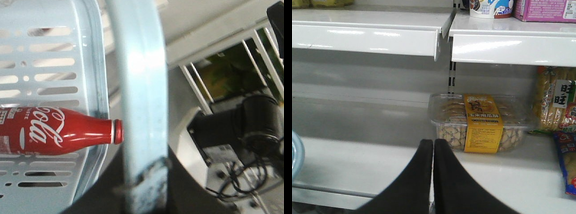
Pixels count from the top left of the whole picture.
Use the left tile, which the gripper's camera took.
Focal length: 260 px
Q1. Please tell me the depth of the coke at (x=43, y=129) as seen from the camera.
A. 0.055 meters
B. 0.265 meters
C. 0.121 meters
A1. B

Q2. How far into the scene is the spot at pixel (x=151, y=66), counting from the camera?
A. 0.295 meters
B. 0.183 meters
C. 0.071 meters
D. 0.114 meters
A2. C

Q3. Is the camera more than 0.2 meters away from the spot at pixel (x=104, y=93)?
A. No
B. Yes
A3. B

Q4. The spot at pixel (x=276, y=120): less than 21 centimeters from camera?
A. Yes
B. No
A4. B

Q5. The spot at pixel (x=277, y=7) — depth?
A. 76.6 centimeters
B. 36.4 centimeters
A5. B

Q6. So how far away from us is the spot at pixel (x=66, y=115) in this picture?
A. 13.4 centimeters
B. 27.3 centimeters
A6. B

